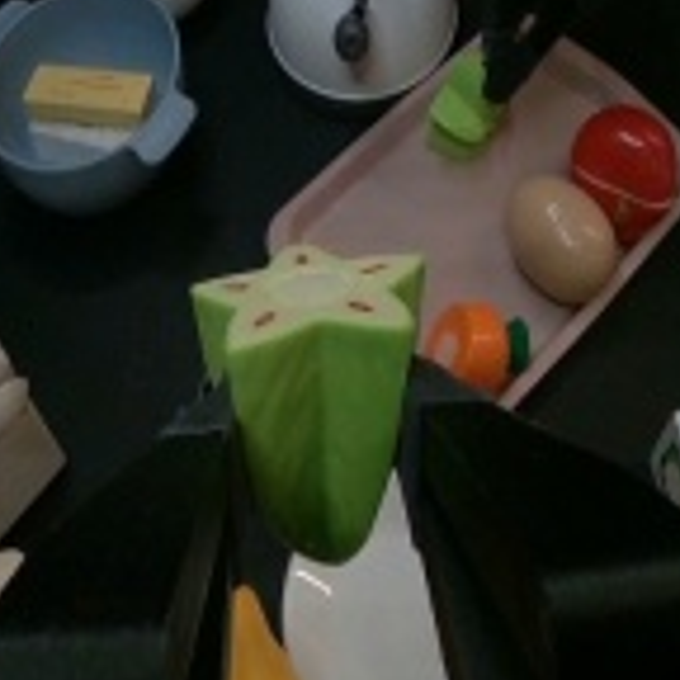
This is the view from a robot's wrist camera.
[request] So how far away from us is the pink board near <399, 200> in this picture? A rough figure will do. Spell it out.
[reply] Four hundred twenty-nine millimetres
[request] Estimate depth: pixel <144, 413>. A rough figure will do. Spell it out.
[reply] Three hundred eighty-one millimetres
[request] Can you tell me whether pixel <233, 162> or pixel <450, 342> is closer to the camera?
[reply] Pixel <450, 342>
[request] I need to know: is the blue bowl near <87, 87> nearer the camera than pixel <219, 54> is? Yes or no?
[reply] Yes
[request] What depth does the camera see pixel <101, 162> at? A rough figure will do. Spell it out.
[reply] Three hundred seventy-two millimetres
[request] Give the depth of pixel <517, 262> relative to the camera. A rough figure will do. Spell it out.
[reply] Four hundred five millimetres
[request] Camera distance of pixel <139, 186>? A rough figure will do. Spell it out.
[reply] Three hundred ninety-nine millimetres
